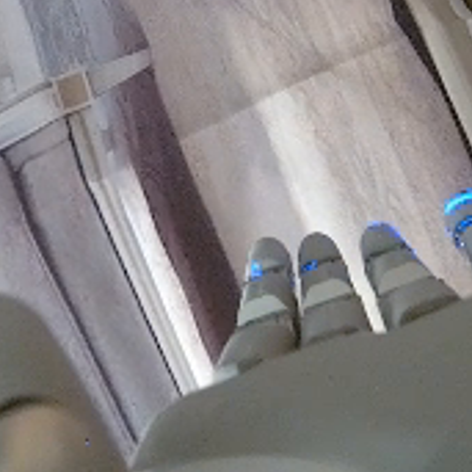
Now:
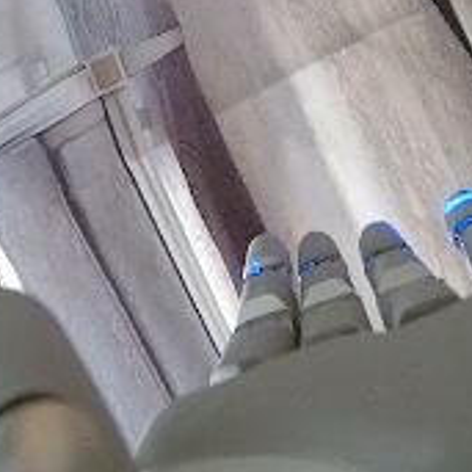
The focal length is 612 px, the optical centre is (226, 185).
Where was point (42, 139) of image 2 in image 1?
[5, 156]
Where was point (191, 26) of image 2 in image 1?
[161, 47]
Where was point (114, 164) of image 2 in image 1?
[75, 184]
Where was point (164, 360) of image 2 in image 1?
[120, 387]
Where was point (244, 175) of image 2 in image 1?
[206, 201]
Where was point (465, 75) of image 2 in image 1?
[434, 109]
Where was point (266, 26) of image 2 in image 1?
[235, 50]
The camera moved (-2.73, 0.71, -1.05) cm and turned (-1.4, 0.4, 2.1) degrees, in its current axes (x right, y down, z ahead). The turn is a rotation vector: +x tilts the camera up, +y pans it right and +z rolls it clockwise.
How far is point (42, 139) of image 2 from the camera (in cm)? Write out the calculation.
Same point in image 1: (5, 156)
Lens distortion: small
With the camera's turn undone = (5, 156) rotated by (1.4, -0.4, -2.1) degrees = (-1, 149)
Disparity in x = -1 - 42 = -43 px
Pixels from centre = -1 - 226 = -227 px
Depth = (focal length * move right - pixels from centre * move ahead) / disparity = (612 * (-2.73) - (-227) * (-1.05)) / (-43) = (-1670.76 - 238.35) / (-43) = -1909.11 / (-43) = 44.4 cm
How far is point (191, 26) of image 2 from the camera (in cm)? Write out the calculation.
Same point in image 1: (161, 47)
Lens distortion: small, but non-square pixels can throw off triangulation
Estimated depth ≈ 43.4 cm
